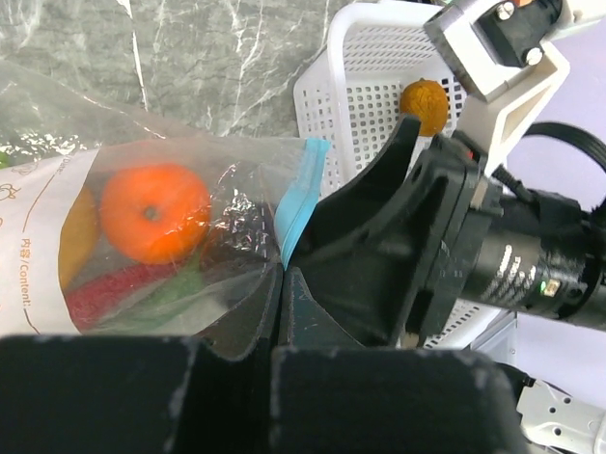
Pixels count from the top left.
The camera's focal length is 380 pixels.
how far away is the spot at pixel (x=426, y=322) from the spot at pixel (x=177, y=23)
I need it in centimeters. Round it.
From the spot at pixel (x=177, y=23) to the spot at pixel (x=426, y=322) it is 30 centimeters.
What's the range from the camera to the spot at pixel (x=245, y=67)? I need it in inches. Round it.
The camera sees the spot at pixel (x=245, y=67) at a depth of 14 inches.
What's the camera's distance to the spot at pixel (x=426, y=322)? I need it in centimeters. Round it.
The z-distance from the camera to the spot at pixel (x=426, y=322) is 17 centimeters.
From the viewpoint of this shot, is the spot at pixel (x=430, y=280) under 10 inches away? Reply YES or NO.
YES
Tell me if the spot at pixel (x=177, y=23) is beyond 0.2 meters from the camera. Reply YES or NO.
YES
